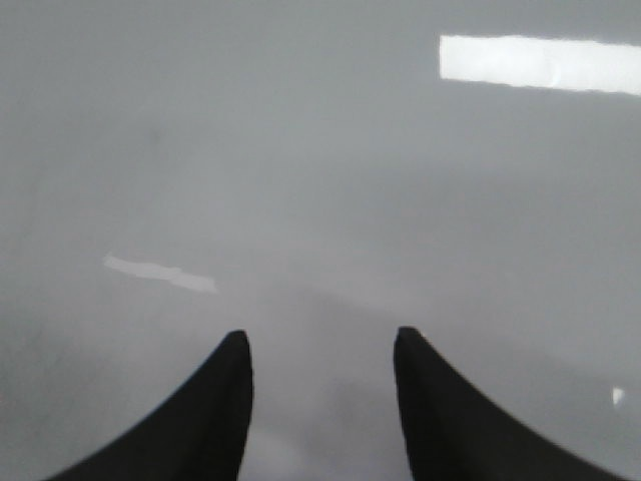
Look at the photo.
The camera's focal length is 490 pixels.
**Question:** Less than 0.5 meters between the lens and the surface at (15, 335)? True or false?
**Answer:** true

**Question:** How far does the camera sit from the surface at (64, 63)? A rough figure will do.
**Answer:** I'd say 0.25 meters.

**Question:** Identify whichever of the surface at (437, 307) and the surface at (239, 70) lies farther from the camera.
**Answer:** It's the surface at (239, 70).

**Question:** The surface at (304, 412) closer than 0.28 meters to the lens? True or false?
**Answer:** true

